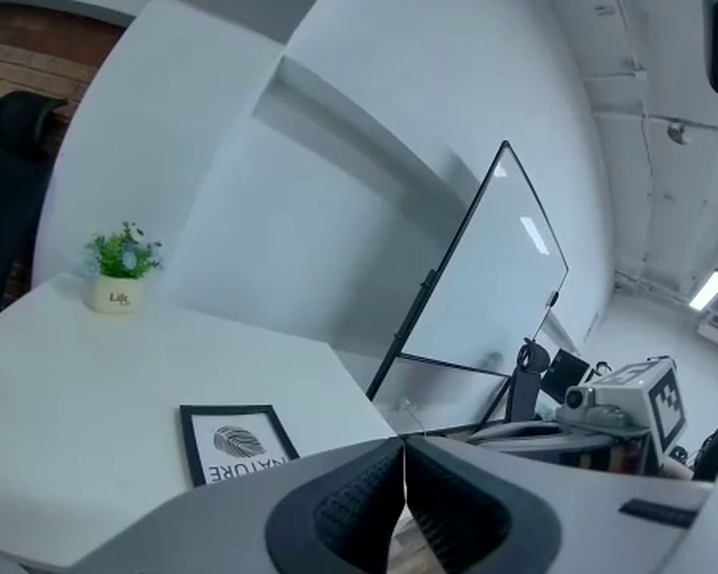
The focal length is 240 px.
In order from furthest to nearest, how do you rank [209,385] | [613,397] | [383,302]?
[383,302] → [209,385] → [613,397]

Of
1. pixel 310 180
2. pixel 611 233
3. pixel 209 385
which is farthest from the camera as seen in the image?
pixel 611 233

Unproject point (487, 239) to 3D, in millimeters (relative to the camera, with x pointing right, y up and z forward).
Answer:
(485, 193, 845)

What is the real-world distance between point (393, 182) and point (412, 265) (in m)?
0.376

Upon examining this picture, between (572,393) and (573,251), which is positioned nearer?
(572,393)

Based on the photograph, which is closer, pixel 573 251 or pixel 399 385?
pixel 399 385

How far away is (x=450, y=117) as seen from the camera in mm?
777

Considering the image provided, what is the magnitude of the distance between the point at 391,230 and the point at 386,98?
0.490 m

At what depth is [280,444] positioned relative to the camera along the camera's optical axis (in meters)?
0.313

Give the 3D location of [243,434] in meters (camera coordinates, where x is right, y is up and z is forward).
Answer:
(-0.176, -0.208, 0.303)

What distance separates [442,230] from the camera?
3.649ft

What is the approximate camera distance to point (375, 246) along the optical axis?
98.7 centimetres

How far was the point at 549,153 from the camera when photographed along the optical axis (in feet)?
3.635

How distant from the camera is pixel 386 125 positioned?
0.699 m

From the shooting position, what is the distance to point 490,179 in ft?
2.484

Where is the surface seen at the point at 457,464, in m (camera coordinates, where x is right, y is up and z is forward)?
(0.033, -0.062, 0.066)

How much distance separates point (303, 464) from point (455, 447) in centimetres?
6.2

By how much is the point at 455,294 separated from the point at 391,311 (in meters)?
0.354

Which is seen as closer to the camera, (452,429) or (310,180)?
(310,180)

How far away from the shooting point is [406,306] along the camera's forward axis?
115.3cm

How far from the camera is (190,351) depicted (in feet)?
1.432

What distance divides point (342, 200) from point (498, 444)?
34.46 inches

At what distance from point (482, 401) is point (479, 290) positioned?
1.569 meters
